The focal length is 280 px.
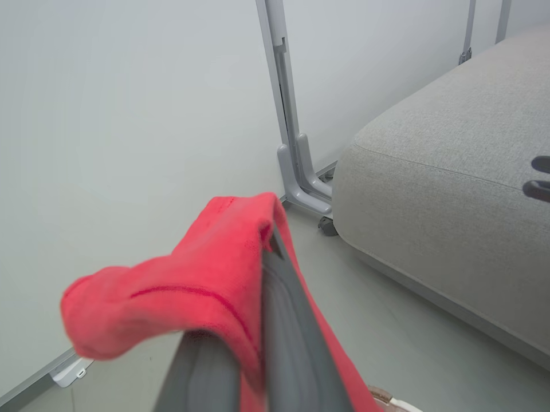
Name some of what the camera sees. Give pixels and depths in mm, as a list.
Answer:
- grey seat (476, 188): 380 mm

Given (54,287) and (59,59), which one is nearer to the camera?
(59,59)

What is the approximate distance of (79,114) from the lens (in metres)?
0.45

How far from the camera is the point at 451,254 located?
1.432ft

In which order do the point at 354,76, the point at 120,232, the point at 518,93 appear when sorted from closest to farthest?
the point at 518,93 < the point at 120,232 < the point at 354,76

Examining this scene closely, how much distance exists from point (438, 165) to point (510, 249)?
140mm

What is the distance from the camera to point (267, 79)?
68.2 centimetres

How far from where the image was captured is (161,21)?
0.48 meters

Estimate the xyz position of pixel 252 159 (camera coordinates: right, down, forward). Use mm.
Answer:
(-58, -124, 742)

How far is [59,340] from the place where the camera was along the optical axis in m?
0.56

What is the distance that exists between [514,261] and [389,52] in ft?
2.81

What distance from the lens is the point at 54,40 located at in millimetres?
390

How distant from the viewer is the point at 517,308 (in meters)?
0.39

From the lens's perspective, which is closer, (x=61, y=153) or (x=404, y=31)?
(x=61, y=153)

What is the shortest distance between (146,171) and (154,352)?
0.42 meters

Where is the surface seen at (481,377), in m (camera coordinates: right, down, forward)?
(0.355, 0.295, 0.491)

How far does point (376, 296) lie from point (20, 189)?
2.378 feet

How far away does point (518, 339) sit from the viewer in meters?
0.43
